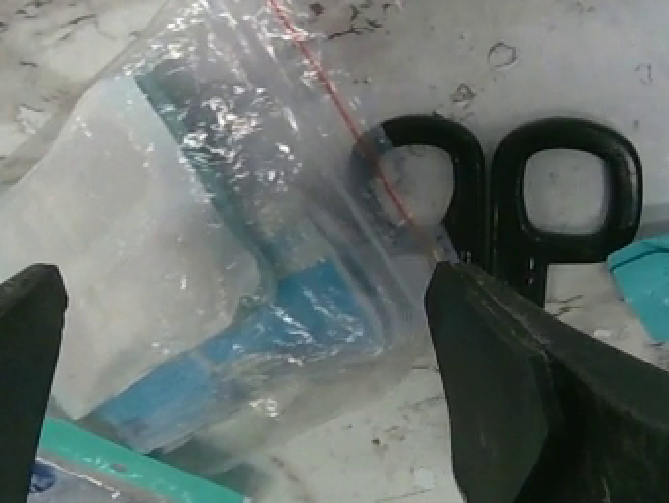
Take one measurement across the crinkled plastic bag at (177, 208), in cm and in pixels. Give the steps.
True size ≈ 10.7 cm
Opposite edges: (101, 79), (305, 424)
Size in pixels = √((305 - 101)² + (424 - 79)²) = 401 px
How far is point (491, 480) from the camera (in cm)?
11.2
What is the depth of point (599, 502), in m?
0.076
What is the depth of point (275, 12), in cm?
17.4
